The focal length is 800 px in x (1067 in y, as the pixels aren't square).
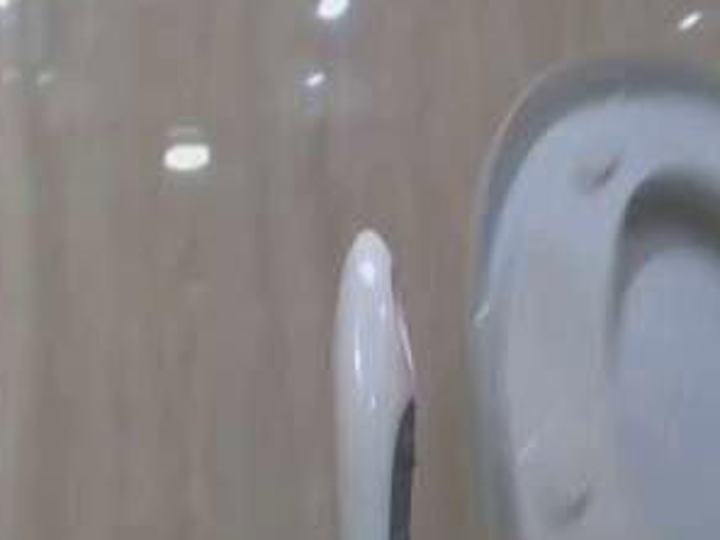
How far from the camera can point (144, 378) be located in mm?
808

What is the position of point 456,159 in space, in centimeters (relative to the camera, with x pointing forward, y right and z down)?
(92.8, 11.0, -9.5)

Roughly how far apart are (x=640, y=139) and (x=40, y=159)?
23.78 inches

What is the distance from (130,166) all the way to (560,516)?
57.2 cm

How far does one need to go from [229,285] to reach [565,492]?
461mm

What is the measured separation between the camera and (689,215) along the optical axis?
65.3cm

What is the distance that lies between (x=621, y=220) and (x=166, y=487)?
47.3cm

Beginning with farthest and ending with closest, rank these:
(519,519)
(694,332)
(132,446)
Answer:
(132,446) > (694,332) > (519,519)

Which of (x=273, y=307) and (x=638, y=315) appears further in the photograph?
(x=273, y=307)

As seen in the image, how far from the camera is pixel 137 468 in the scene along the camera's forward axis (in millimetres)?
784

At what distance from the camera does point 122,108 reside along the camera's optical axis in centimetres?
87.6

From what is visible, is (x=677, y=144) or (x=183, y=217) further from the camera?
(x=183, y=217)

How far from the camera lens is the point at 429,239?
35.44 inches

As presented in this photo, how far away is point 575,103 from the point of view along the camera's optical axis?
68.6cm

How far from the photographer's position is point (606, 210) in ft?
2.00

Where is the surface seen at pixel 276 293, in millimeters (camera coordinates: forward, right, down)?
(854, -92, 19)

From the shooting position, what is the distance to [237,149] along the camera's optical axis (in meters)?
0.89

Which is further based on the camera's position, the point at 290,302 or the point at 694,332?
the point at 290,302

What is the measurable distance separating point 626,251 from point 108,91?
568 mm

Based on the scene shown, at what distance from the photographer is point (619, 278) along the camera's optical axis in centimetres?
60.5

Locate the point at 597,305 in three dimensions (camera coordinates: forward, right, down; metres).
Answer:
(0.570, 0.169, 0.019)

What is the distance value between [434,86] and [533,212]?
358mm

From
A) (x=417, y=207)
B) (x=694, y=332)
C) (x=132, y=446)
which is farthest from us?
(x=417, y=207)
